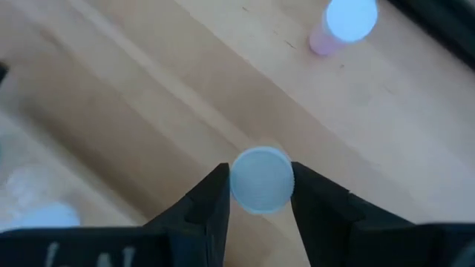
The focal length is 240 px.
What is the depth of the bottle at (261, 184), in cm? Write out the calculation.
True size ≈ 2.7 cm
Opposite edges: (261, 146), (261, 213)
Size in pixels = 213 − 146 = 67 px
Depth = focal length × true size / size in pixels = 240 × 2.7 / 67 = 9.7 cm
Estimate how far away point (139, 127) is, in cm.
21.4
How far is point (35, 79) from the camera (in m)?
0.220
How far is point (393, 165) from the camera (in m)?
0.191
